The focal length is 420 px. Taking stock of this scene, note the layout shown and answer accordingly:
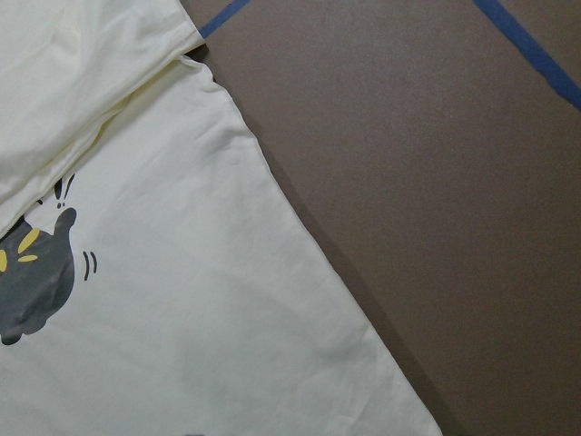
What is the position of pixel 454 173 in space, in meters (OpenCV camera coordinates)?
(0.091, -0.024, 0.235)

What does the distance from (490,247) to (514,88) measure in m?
0.09

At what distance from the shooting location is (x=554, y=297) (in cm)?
20.6

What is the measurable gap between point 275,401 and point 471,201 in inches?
6.29

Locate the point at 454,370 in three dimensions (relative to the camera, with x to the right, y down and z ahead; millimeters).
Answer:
(84, 79, 217)

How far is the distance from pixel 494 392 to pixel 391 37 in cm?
21.1

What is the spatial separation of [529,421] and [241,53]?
28.6cm

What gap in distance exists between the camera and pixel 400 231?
0.24 metres

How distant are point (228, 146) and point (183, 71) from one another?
0.08 meters

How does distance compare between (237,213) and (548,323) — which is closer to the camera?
(548,323)

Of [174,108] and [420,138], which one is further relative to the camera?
[174,108]

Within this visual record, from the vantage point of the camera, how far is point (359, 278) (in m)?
0.24

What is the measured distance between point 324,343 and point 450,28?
20.1 cm

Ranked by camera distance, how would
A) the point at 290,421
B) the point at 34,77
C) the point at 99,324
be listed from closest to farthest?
1. the point at 290,421
2. the point at 99,324
3. the point at 34,77

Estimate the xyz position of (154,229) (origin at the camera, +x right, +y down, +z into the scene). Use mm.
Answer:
(-98, 9, 300)

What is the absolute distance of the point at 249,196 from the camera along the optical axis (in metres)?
0.28

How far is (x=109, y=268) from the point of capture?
30.8 centimetres

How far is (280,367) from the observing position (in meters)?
0.25

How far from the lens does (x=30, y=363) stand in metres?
0.32

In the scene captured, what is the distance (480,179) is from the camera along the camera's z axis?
0.23 m

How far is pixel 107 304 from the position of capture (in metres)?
0.30

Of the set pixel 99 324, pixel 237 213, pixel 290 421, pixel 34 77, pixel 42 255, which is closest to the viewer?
pixel 290 421
